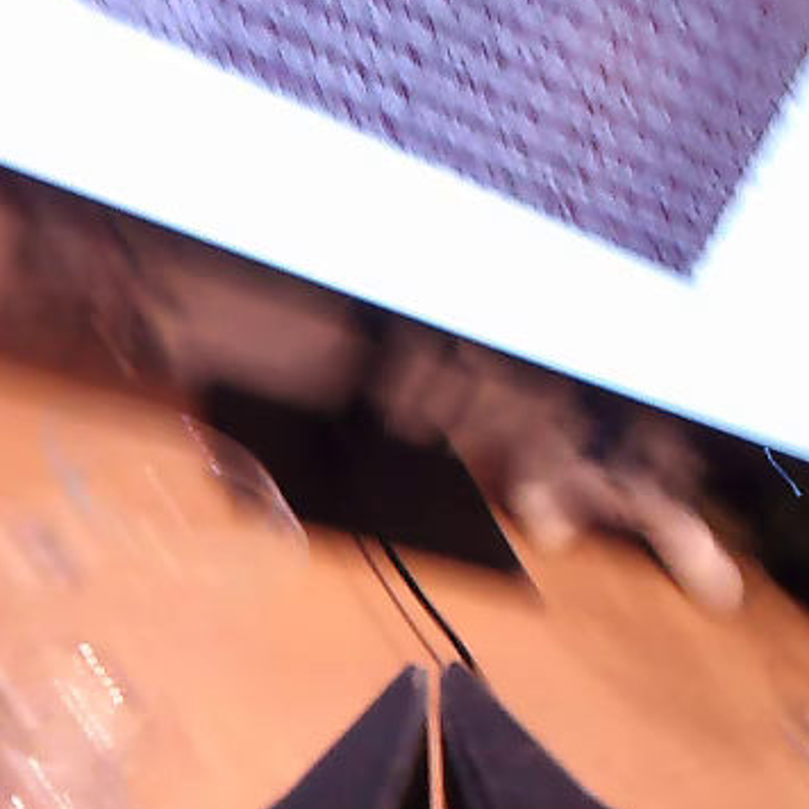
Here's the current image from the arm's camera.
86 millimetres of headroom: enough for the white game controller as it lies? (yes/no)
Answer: Yes.
